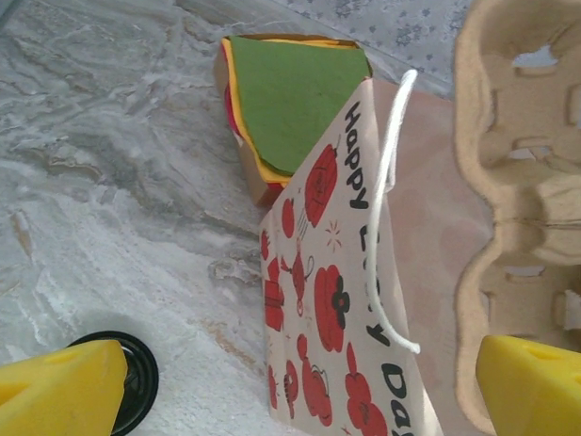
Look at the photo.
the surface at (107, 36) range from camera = 46.3 centimeters.
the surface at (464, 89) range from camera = 15.6 centimeters.
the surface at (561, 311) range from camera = 20.3 centimeters.
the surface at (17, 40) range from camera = 42.2 centimeters.
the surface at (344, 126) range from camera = 23.1 centimeters.
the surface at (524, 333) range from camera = 20.8 centimeters.
